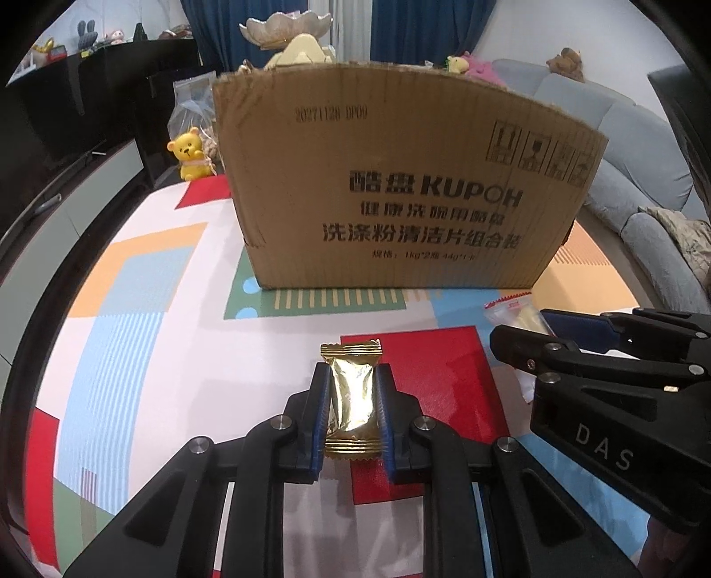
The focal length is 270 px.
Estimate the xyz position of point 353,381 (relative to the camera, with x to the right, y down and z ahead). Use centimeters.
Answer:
(0.1, 3.5, 11.7)

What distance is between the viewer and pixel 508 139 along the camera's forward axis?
10.5 centimetres

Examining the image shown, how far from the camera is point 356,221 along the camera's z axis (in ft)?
0.499

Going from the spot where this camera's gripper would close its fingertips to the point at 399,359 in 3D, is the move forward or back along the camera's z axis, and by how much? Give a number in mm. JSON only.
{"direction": "forward", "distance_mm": 37}

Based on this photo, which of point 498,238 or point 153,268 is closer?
point 498,238

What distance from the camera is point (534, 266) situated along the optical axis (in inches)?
7.12

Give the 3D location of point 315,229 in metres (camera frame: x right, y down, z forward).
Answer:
(-0.022, -0.043, 0.156)

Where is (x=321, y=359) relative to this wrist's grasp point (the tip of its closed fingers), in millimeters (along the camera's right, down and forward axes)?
(-19, 1, 36)

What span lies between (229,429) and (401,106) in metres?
0.191

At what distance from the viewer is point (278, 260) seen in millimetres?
176

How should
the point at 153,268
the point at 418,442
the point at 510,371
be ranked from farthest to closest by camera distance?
1. the point at 153,268
2. the point at 510,371
3. the point at 418,442

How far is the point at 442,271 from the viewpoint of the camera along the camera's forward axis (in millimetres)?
187

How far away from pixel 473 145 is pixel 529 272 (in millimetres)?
124

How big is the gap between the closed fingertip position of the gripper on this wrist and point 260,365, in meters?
0.067

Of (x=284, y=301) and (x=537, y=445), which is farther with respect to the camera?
(x=284, y=301)

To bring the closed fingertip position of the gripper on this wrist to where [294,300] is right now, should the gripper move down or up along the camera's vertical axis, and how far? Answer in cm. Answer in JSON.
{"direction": "up", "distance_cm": 3.6}

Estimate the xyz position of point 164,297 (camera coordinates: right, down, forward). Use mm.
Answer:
(-165, -4, 199)

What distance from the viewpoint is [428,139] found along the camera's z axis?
0.112 meters

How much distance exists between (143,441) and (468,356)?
0.736ft

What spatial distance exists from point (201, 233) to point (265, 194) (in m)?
0.167

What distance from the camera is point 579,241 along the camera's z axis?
0.269 metres

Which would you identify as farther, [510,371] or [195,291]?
[195,291]

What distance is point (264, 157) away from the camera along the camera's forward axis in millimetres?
118

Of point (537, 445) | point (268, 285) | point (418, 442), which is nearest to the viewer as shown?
point (418, 442)

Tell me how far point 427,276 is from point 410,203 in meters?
0.065

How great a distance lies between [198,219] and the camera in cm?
27.5
